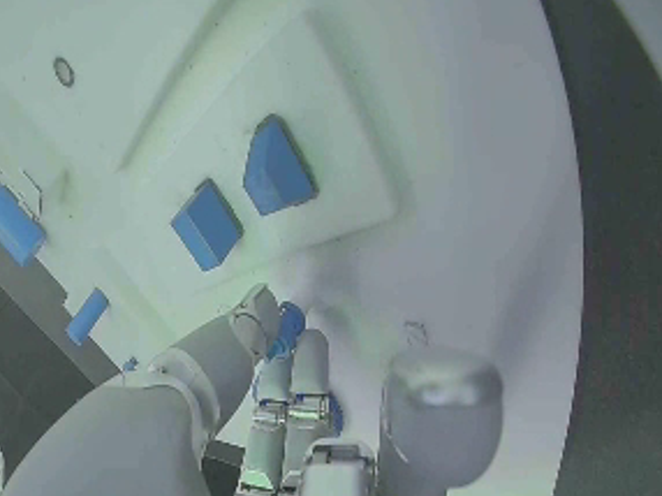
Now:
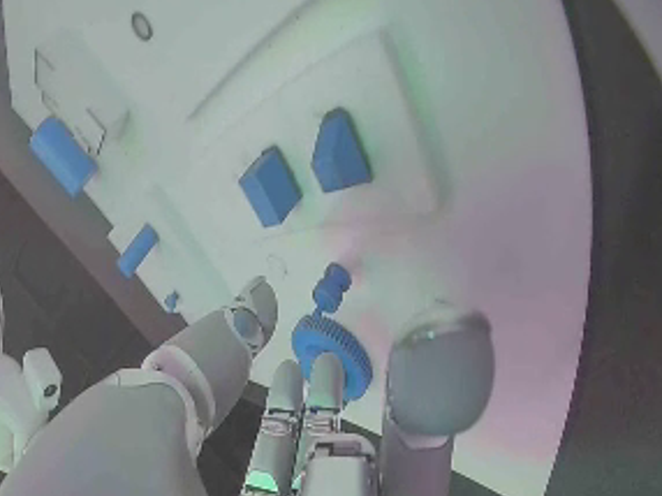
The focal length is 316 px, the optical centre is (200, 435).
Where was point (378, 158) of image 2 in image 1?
[320, 165]
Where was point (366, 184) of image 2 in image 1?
[311, 200]
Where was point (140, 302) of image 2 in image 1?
[100, 368]
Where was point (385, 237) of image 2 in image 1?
[339, 260]
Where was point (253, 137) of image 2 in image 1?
[185, 173]
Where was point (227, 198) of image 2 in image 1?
[167, 246]
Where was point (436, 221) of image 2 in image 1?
[395, 229]
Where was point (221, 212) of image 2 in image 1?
[163, 264]
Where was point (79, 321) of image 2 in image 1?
[48, 394]
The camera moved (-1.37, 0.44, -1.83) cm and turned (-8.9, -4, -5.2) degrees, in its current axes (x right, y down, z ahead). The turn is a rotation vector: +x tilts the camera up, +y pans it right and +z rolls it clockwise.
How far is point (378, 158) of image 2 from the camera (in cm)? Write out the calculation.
In image 1: (320, 165)
Lens distortion: too large to triangulate
Depth ~ 8.1 cm
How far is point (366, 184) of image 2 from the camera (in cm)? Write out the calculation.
In image 1: (311, 200)
Lens distortion: too large to triangulate
Depth ~ 9.1 cm
